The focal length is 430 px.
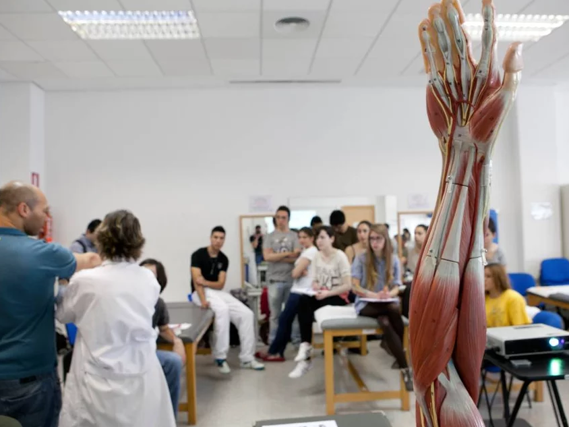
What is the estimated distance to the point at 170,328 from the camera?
298 centimetres

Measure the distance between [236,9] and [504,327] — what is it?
10.2 feet

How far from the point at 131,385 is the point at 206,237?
3.95 metres

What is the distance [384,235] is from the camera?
3.48m

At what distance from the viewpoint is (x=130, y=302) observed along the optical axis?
181cm

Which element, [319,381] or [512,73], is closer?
[512,73]

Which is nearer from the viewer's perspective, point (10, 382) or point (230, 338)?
point (10, 382)

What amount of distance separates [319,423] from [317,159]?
449 centimetres

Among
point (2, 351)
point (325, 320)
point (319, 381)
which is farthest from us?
point (319, 381)

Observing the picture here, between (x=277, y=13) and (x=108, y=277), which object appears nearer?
(x=108, y=277)

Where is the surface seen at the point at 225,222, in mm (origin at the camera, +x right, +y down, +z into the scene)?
(-783, 124, 5709)

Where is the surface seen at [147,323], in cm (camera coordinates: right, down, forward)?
(-59, 47, 187)

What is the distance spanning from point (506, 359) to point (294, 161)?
400cm

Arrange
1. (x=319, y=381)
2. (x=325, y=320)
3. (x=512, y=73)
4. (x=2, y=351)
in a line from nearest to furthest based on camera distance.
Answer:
(x=512, y=73) < (x=2, y=351) < (x=325, y=320) < (x=319, y=381)

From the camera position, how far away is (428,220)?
5.73 m

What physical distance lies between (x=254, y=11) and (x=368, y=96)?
2663 mm

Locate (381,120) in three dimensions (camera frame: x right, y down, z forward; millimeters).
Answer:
(1339, -1288, 5843)

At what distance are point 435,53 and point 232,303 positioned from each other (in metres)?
3.76

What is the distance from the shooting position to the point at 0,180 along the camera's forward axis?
203 inches

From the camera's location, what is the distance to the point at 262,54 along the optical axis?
4.54m

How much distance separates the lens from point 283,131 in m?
5.78

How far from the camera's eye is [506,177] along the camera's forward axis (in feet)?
19.5

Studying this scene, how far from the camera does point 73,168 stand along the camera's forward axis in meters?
5.67
